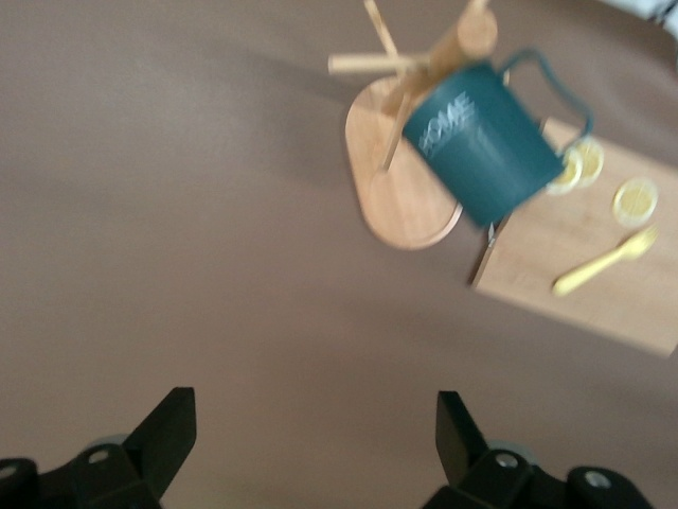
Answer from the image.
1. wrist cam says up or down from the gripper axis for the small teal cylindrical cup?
up
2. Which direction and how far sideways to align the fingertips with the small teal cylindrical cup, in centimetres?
9.3 centimetres to the right
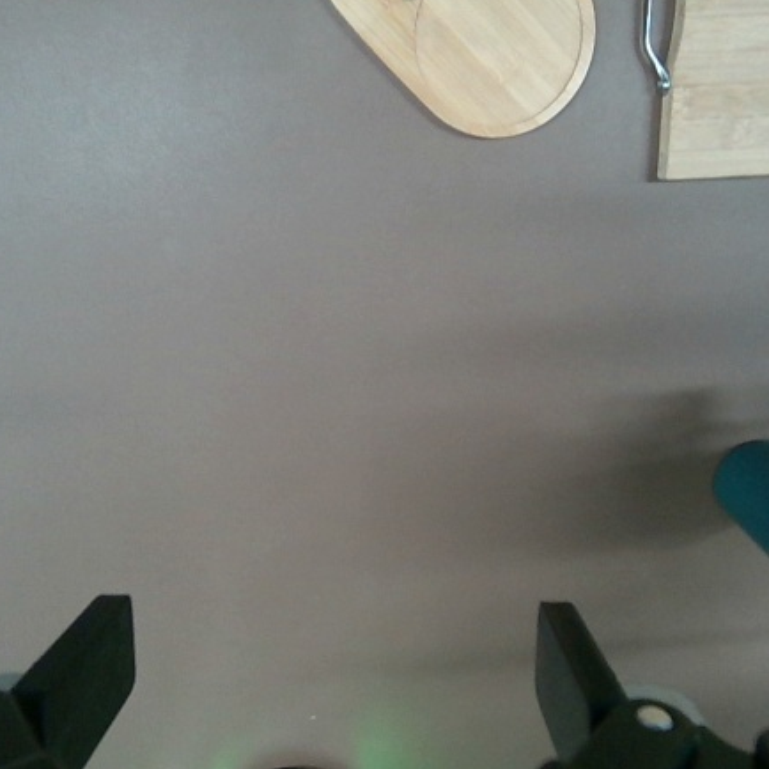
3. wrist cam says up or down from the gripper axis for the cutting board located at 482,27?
up
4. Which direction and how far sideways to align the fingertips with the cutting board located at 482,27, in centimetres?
8.2 centimetres to the right
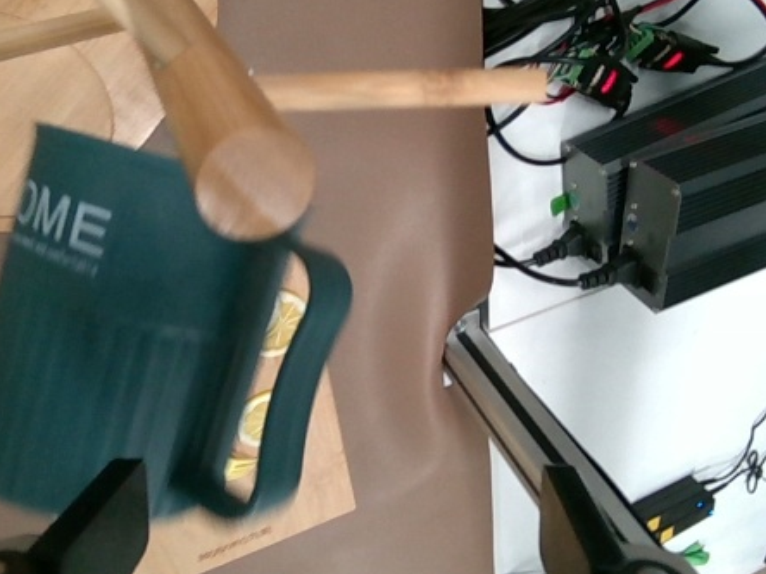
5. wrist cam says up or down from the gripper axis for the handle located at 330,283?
up
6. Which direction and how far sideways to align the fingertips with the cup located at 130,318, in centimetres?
5.0 centimetres to the left
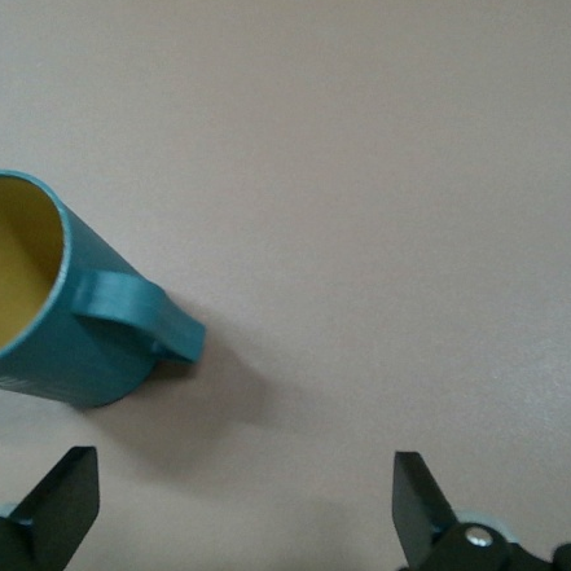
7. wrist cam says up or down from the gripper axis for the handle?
up
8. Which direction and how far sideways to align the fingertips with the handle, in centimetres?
4.6 centimetres to the left
